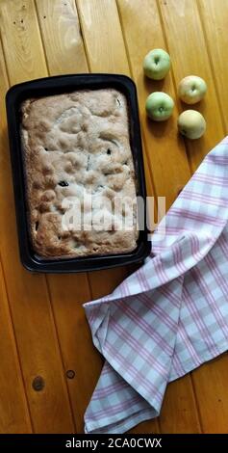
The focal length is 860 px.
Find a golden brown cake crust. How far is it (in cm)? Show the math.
Location: (77, 170)
Edges: (75, 93), (79, 254)
Span in the image = sqrt((79 - 75)**2 + (254 - 93)**2) = 161 px
Actual span ~ 28.8 cm
Distance = focal length * actual span / span in the image = 860 * 28.8 / 161 = 153.8 cm
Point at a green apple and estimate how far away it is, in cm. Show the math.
Location: (157, 64)
Edges: (153, 78), (161, 49)
Span in the image = sqrt((161 - 153)**2 + (78 - 49)**2) = 30 px
Actual span ~ 5.6 cm
Distance = focal length * actual span / span in the image = 860 * 5.6 / 30 = 160.5 cm
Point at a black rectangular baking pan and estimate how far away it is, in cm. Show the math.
Location: (19, 174)
Edges: (67, 76), (75, 271)
Span in the image = sqrt((75 - 67)**2 + (271 - 76)**2) = 195 px
Actual span ~ 34.8 cm
Distance = focal length * actual span / span in the image = 860 * 34.8 / 195 = 153.5 cm
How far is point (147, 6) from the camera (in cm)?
164.6
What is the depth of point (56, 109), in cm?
154.9
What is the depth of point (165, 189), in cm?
161.6
